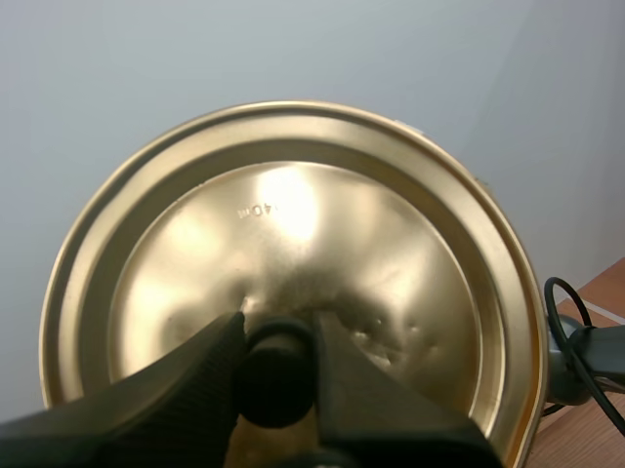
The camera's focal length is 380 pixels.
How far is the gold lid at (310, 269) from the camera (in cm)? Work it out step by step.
Real size: about 15.9 cm
Edge pixels: (67, 238), (539, 300)
Size in the image = sqrt((539 - 67)^2 + (300 - 238)^2) = 476 px
Distance = focal length * real size / size in the image = 380 * 15.9 / 476 = 12.7 cm
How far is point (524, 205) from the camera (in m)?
0.573
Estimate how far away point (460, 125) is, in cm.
49.5
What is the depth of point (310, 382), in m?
0.107
